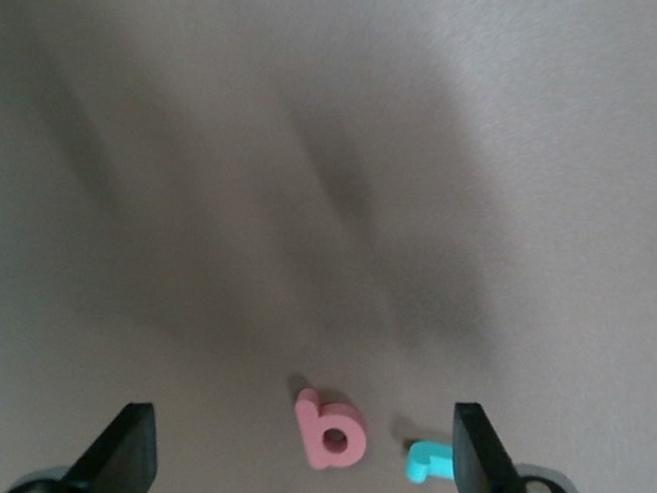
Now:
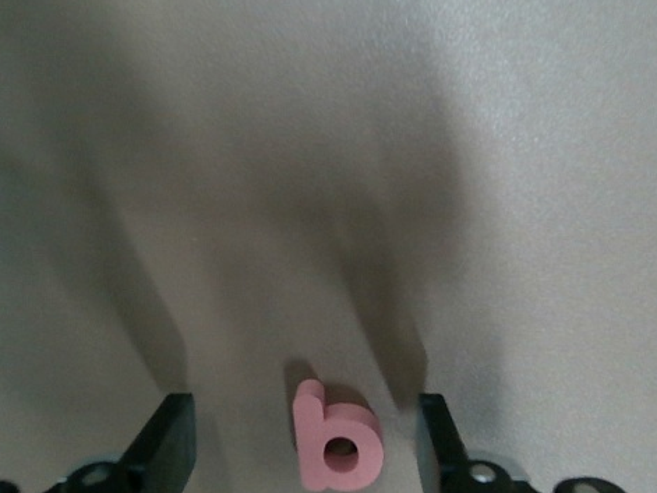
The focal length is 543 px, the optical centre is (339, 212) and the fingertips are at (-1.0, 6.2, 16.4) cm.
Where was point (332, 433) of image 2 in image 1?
[326, 426]
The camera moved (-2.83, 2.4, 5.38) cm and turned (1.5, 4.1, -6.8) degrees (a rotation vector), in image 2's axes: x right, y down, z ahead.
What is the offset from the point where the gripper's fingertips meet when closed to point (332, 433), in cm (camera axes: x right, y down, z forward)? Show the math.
Same point in image 1: (326, 426)
Lens distortion: small
With the camera's turn undone = (326, 426) rotated by (-1.5, -4.1, 6.8) degrees = (260, 438)
Disparity in x = 260 - 332 = -72 px
Pixels from centre = 260 - 339 = -79 px
Depth = (focal length * move right - pixels from centre * move ahead) / disparity = (543 * (-2.83) - (-79) * 5.38) / (-72) = (-1536.69 - (-425.02)) / (-72) = -1111.67 / (-72) = 15.4 cm
Right of the camera = (x - centre x) * depth / focal length = (332 - 339) * 15.4 / 543 = -0.2 cm
Down from the camera = (y - centre y) * depth / focal length = (433 - 212) * 15.4 / 543 = 6.3 cm
From the fingertips = (right, down, depth) - fingertips = (-0.2, 6.3, 15.4) - (-1.0, 6.2, 16.4) = (0.8, 0.1, -1.0) cm
Between the fingers? yes
